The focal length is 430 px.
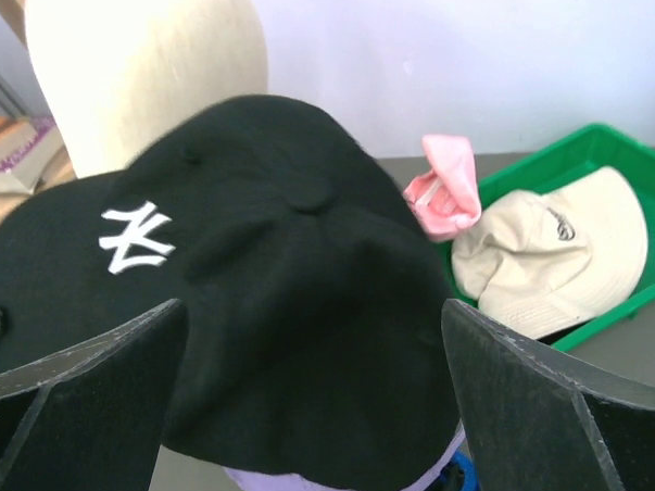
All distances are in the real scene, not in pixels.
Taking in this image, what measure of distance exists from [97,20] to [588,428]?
302mm

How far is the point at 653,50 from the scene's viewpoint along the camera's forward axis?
0.546m

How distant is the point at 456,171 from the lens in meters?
0.500

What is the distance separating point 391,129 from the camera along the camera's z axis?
72.1 cm

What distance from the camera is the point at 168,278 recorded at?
0.189 metres

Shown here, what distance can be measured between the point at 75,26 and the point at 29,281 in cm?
15.3

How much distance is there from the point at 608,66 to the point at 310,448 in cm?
63.8

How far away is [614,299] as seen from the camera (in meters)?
0.477

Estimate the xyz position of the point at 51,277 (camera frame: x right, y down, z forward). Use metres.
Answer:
(-0.142, 0.016, 0.215)

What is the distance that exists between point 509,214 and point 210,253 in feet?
1.524

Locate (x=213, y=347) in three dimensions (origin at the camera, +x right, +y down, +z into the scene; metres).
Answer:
(-0.046, 0.041, 0.171)

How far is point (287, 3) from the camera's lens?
595 mm

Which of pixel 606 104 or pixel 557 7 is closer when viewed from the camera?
pixel 557 7

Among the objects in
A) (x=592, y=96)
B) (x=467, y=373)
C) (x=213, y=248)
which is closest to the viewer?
(x=467, y=373)

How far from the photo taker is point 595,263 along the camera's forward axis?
506 mm

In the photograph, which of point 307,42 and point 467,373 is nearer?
point 467,373

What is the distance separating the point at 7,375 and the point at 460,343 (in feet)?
0.372

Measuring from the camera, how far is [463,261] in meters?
0.547

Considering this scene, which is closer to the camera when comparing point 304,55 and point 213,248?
point 213,248

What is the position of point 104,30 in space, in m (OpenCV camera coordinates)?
(-0.132, -0.127, 0.250)

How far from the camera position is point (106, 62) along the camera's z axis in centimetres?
25.6

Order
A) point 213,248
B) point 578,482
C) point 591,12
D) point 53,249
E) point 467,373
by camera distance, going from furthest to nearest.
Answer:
point 591,12 → point 53,249 → point 213,248 → point 467,373 → point 578,482

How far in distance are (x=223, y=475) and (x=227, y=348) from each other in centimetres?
38.1
